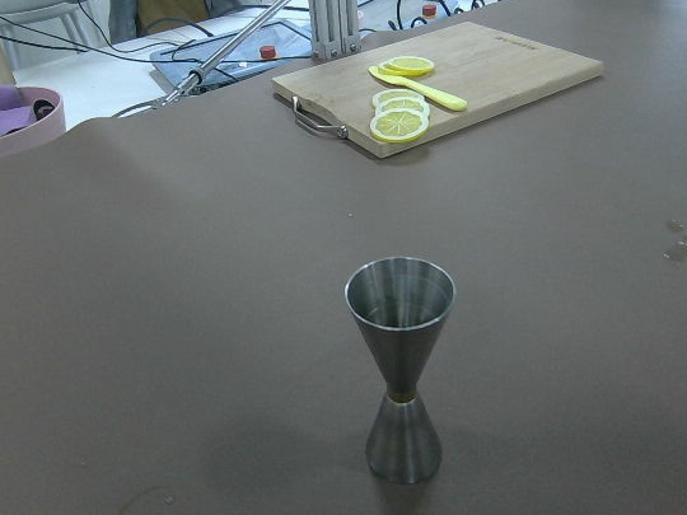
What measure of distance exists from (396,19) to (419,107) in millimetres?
664

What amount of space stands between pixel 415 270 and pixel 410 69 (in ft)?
1.604

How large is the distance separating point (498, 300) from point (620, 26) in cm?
63.9

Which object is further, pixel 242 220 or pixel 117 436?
pixel 242 220

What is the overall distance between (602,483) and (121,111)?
870mm

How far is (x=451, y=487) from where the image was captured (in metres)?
0.307

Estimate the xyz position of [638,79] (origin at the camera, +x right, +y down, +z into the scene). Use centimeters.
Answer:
(34.7, -21.0, 69.4)

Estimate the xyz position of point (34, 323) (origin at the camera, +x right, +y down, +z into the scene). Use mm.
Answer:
(-226, 48, 431)

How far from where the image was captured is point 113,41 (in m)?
1.524

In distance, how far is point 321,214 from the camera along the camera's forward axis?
20.39 inches

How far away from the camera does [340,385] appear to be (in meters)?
0.364

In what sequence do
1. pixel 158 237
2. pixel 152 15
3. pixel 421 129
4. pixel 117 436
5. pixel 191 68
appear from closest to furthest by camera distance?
pixel 117 436 < pixel 158 237 < pixel 421 129 < pixel 191 68 < pixel 152 15

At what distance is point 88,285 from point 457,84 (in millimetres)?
454

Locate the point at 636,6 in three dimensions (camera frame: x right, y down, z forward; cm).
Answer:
(45.6, -39.0, 91.4)

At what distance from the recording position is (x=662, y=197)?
1.634 feet

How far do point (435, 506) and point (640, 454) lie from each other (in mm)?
112

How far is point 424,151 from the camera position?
591 mm

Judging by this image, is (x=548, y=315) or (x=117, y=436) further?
(x=548, y=315)

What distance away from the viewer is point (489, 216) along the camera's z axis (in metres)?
0.495

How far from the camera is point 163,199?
0.557m

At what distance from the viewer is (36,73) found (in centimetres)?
120.5

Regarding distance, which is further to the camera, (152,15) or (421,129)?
(152,15)

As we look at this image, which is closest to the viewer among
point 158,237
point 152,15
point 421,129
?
point 158,237
